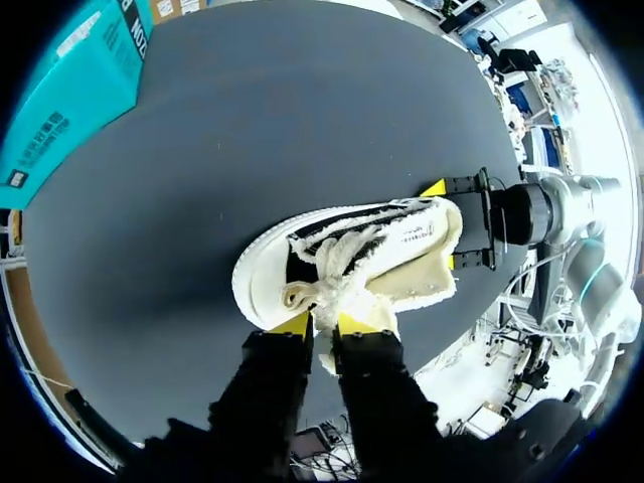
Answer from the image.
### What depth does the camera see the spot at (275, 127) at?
20.1 cm

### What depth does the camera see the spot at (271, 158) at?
20.1 cm

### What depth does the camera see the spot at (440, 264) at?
20.3 cm

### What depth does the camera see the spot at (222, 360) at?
18.6 cm

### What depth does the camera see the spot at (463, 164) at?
29.7 cm

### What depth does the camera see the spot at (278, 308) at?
17.2 cm

